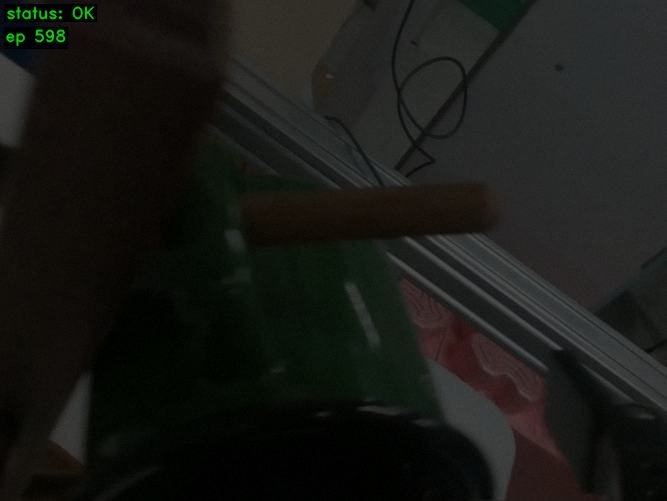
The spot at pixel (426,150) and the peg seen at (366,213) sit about 73.9 cm from each other.
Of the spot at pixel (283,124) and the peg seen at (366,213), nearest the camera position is the peg seen at (366,213).
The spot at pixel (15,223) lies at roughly 11.7 cm from the camera.
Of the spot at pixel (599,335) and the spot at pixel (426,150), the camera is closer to the spot at pixel (599,335).
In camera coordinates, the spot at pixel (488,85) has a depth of 79.7 cm.
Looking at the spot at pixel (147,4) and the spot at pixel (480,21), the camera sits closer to the spot at pixel (147,4).
